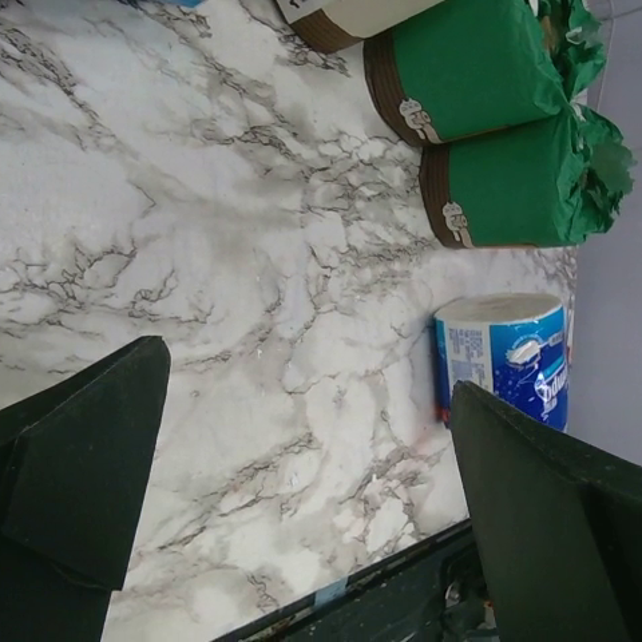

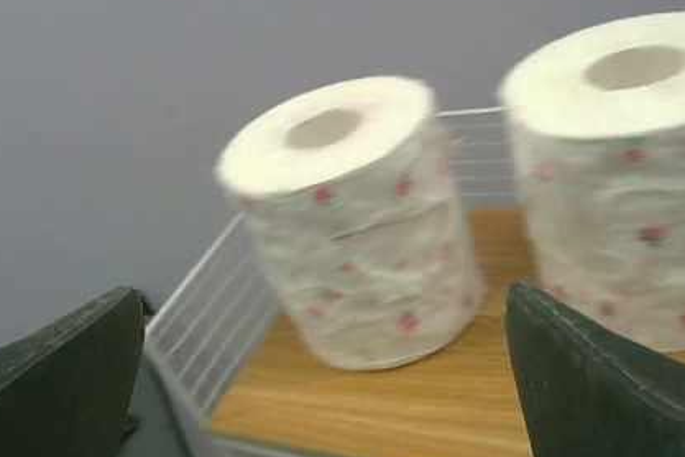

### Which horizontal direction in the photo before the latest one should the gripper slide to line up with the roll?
right

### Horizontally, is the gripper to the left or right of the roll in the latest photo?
left

